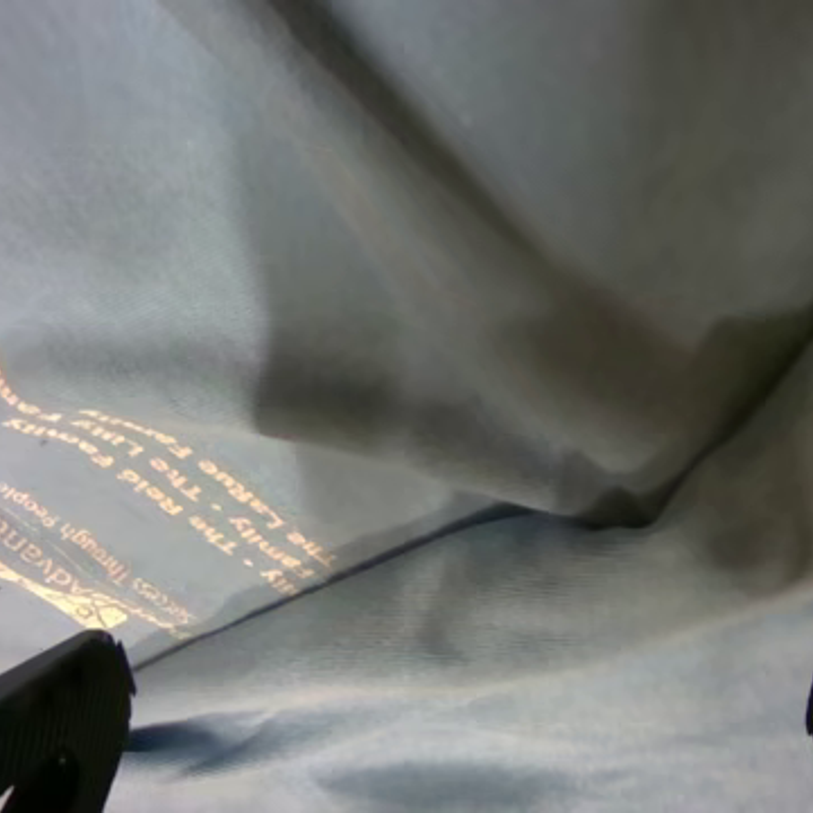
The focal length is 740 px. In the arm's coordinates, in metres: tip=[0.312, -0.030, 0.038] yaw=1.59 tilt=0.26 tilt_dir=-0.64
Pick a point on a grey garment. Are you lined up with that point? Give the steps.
Grey garment: pixel (434, 249)
Going straight down, the gripper lands at: (509, 463)
Gap right in the picture: about -0.012 m
Gap up in the picture: about 0.038 m
Picture right, in the arm's axes = (cos(yaw), sin(yaw)) = (cos(1.59), sin(1.59)) = (-0.019, 1.000)
Picture up, in the arm's axes = (-sin(yaw), cos(yaw)) = (-1.000, -0.019)
Move = gap right * picture right + gap up * picture up = -0.012 * (-0.019, 1.000) + 0.038 * (-1.000, -0.019) = (-0.038, -0.013) m
New position = tip + move = (0.312, -0.030) + (-0.038, -0.013) = (0.274, -0.043) m
Length of the move = sqrt((-0.038)^2 + (-0.013)^2) = 0.040 m
Lined up (within 0.02 m)? 0.040 >= 0.02, so no
